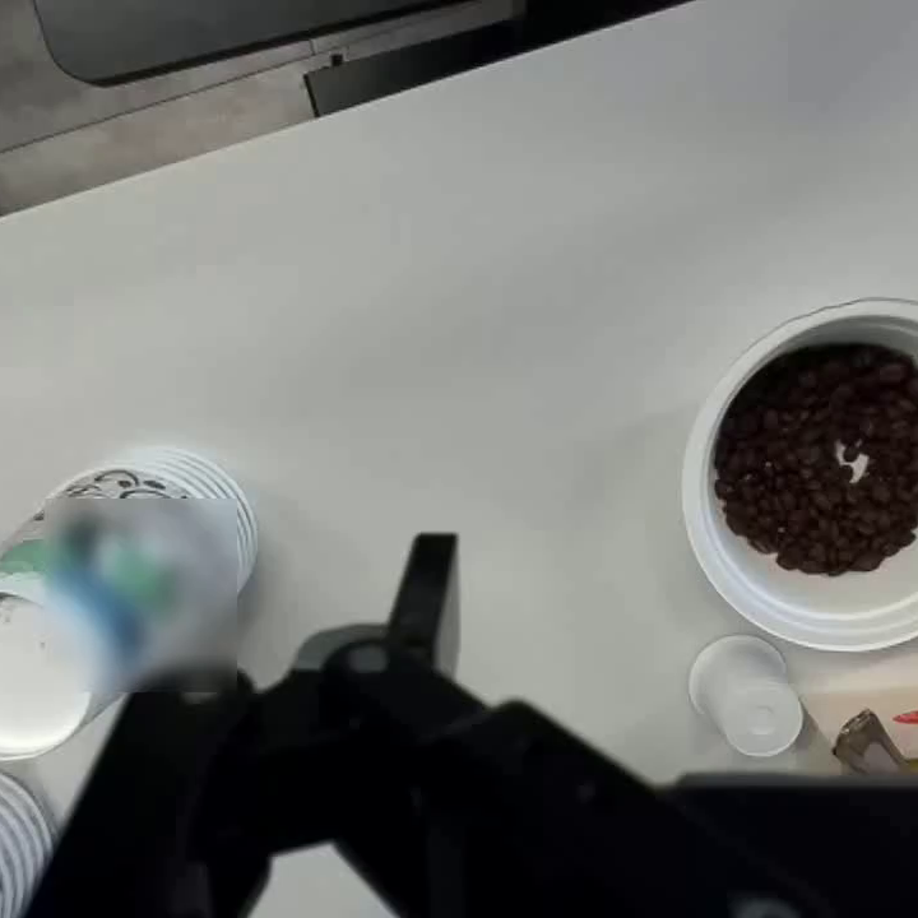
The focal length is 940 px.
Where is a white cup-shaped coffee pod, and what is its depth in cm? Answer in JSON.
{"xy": [741, 692], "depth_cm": 42.6}
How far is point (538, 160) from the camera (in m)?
0.415
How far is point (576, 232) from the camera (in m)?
0.422
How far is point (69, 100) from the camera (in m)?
1.109
